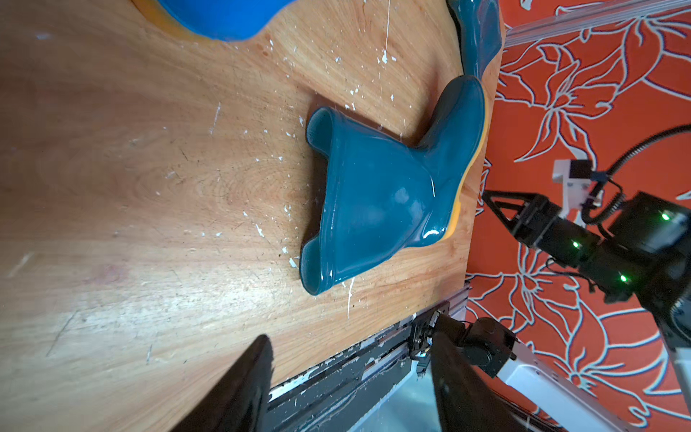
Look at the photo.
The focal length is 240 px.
What distance separates the teal boot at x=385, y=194 from the camera in mm?
253mm from the camera.
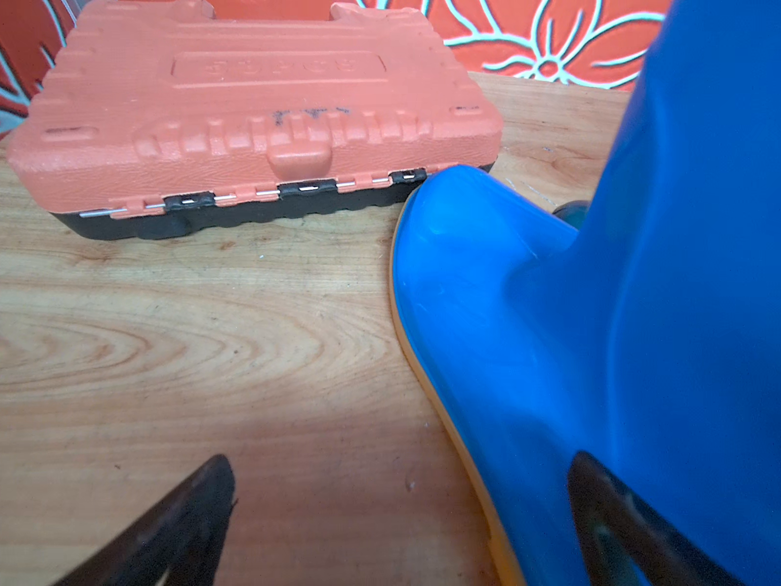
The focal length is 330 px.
What distance separates the orange tool case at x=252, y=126 from the camera in mm?
188mm from the camera.
